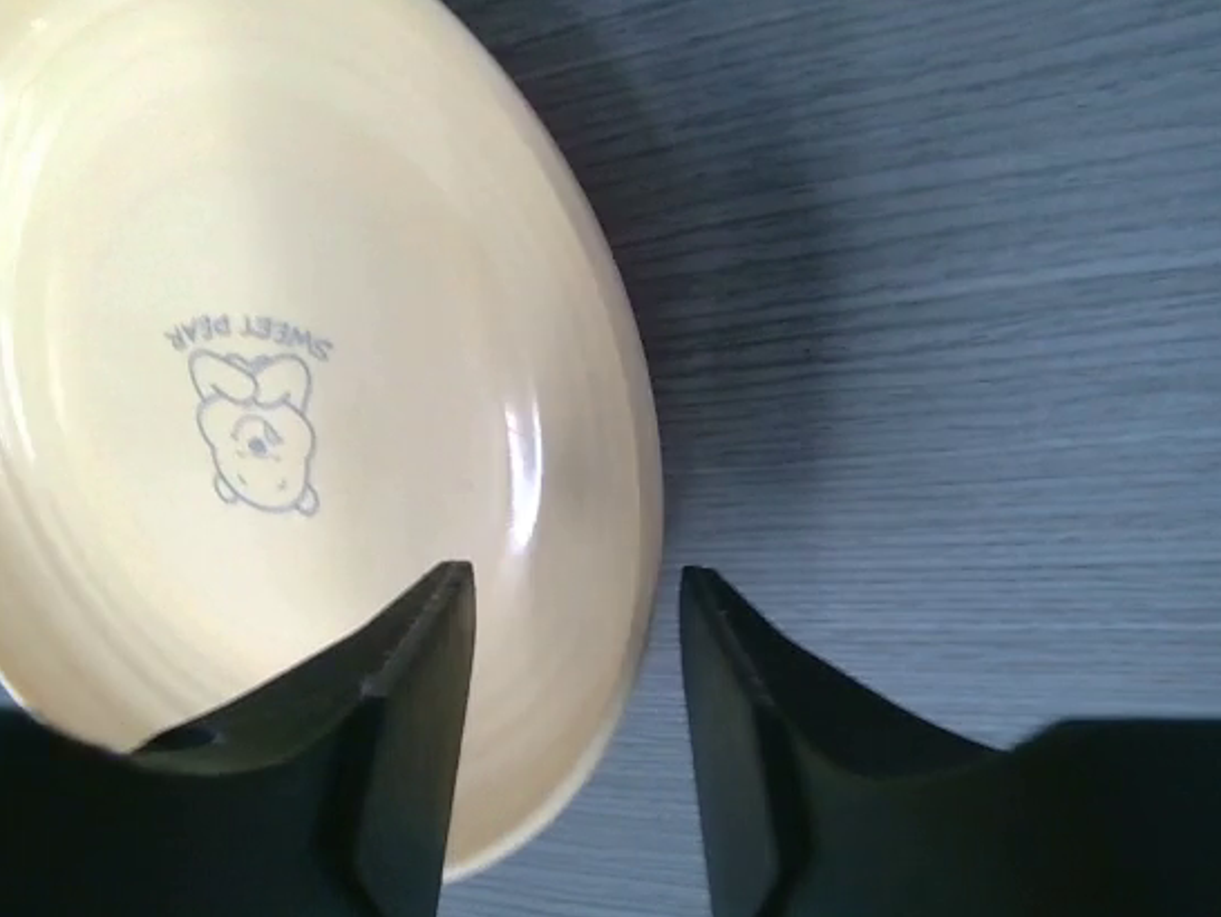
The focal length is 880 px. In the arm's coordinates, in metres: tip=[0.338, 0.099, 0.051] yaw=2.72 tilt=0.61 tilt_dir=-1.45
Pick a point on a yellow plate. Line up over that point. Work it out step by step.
Yellow plate: pixel (256, 329)
Where the gripper would land: (602, 542)
Error right in the image: about -0.076 m
Error up in the image: about 0.034 m
Image right, in the arm's axes = (cos(yaw), sin(yaw)) = (cos(2.72), sin(2.72)) = (-0.912, 0.409)
Image up, in the arm's axes = (-sin(yaw), cos(yaw)) = (-0.409, -0.912)
Move = error right * image right + error up * image up = -0.076 * (-0.912, 0.409) + 0.034 * (-0.409, -0.912) = (0.055, -0.062) m
Goal = tip + move = (0.338, 0.099) + (0.055, -0.062) = (0.393, 0.037) m
Length of the move = sqrt(0.055^2 + (-0.062)^2) = 0.083 m
Lined up to begin with (within 0.02 m)? 0.083 >= 0.02, so no
